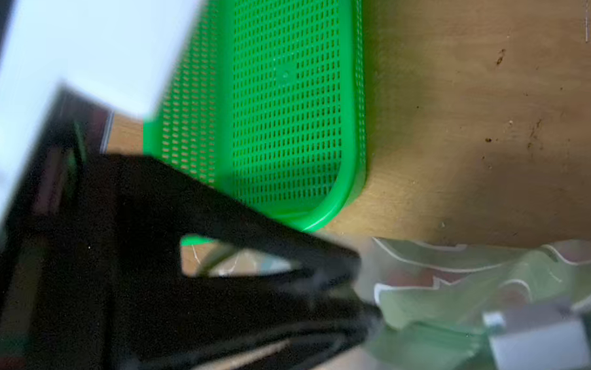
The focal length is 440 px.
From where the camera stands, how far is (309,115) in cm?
49.5

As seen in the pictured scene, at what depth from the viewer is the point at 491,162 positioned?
0.384 m

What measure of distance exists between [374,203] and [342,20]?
16.4 cm

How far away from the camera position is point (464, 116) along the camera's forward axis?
405 millimetres

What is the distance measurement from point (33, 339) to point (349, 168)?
0.291 meters

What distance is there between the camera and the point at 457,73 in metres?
0.416

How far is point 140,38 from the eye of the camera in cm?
5.9

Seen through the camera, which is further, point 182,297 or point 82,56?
point 182,297

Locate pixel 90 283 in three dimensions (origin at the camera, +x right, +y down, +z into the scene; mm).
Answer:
(-43, 20, 92)

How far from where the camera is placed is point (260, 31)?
55.8cm

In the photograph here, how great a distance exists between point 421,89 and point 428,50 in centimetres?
3.6

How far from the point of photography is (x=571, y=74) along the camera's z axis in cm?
36.0

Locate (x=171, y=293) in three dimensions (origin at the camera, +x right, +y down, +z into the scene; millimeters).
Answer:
(-29, 24, 103)

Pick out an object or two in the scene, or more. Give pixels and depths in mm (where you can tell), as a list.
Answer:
- grey zip slider [540,341]
- green perforated basket [282,66]: 530 mm

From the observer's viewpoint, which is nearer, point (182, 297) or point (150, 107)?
point (150, 107)

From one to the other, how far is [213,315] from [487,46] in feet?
1.260

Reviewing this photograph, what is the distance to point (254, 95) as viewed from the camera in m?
0.549
